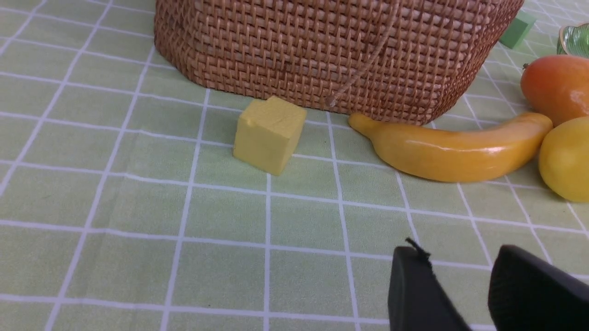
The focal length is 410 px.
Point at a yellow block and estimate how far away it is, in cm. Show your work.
Pixel: (269, 134)
Opposite edges: (253, 166), (281, 99)
Size in the image = √((281 − 253)² + (166 − 99)²) = 73 px
True size ≈ 4.7 cm
Depth = focal length × true size / size in the image = 410 × 4.7 / 73 = 26.4 cm
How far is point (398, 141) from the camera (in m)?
0.289
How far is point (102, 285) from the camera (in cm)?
19.3
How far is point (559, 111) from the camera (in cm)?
37.2
